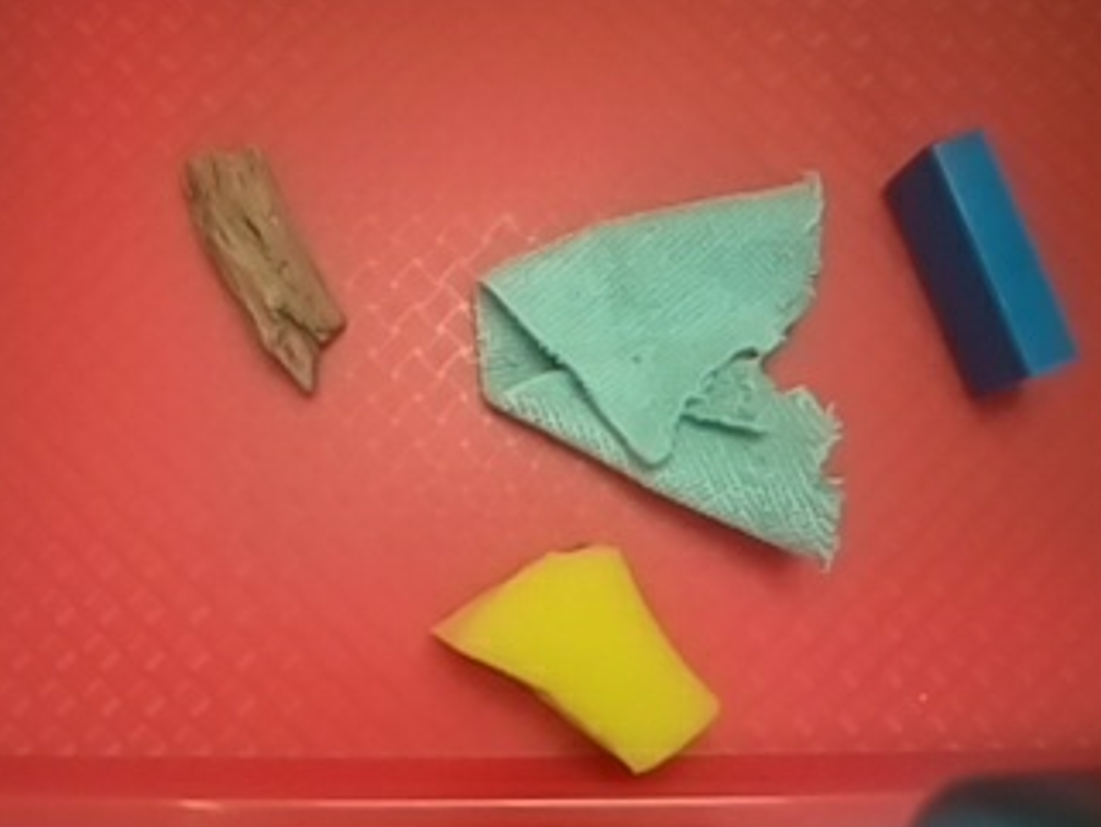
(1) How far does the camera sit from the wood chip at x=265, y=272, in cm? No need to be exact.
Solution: Depth: 28 cm.
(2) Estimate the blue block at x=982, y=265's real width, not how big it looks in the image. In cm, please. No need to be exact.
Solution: 3 cm wide.
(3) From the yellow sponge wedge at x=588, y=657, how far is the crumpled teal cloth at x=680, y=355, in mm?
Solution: It comes to 78 mm.
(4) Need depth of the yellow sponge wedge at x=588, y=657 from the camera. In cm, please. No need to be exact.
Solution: Looks like 27 cm.
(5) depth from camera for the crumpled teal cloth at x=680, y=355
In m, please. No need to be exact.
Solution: It's roughly 0.28 m from the lens.
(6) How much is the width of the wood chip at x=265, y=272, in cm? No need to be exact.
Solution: Best guess: 2 cm.
